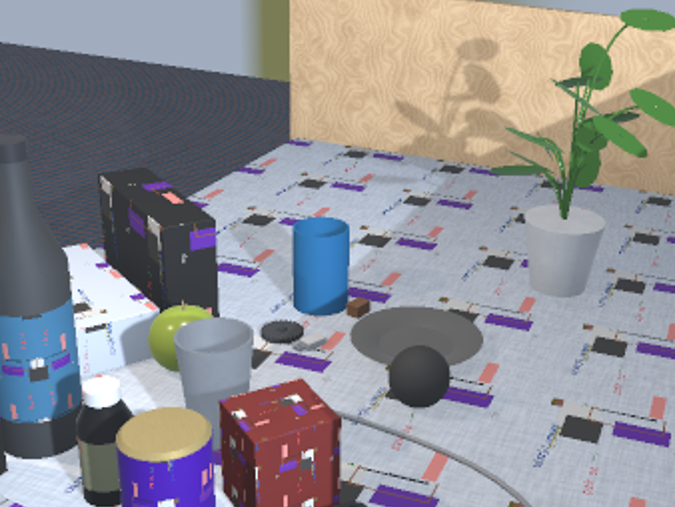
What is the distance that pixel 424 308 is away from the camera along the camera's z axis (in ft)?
3.956

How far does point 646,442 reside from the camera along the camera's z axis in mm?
954

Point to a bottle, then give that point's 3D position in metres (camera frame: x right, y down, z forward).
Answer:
[100, 440], at (-0.197, 0.159, 0.849)

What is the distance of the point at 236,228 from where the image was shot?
58.57 inches

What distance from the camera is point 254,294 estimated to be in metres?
1.275

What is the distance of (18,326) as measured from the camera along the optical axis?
88.9 centimetres

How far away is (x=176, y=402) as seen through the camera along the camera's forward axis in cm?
103.4

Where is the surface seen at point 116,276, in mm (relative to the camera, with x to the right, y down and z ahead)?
(-257, 27, 1181)

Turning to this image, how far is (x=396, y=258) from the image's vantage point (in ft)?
4.554

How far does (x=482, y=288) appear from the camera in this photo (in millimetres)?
1296

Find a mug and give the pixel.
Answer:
(320, 266)

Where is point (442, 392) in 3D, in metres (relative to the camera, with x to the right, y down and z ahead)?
(0.112, 0.146, 0.993)
